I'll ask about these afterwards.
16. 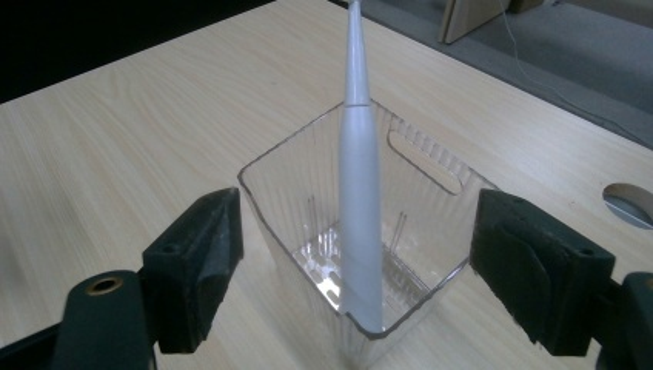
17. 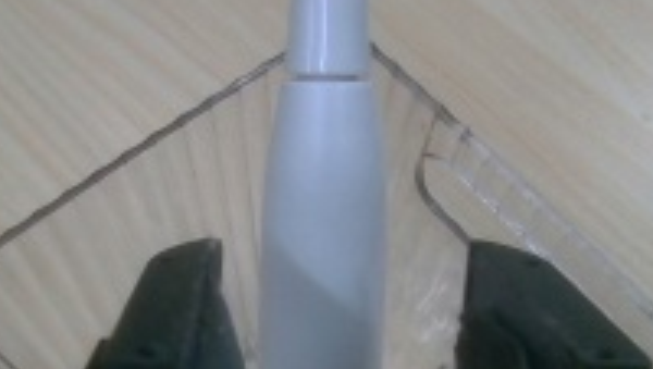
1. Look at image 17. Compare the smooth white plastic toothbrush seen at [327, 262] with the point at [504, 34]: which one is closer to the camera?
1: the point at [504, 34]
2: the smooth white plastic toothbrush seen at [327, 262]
2
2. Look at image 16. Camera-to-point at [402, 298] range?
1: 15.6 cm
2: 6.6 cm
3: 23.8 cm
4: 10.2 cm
3
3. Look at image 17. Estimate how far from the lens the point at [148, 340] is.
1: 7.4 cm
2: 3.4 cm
1
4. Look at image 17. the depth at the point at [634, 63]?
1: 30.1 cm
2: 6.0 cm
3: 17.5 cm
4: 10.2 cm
1
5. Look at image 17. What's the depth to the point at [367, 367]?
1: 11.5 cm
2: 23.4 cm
1
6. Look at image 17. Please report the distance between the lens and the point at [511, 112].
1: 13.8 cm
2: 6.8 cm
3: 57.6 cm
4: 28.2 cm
4
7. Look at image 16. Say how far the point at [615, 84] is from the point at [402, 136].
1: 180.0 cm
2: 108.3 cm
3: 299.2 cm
1
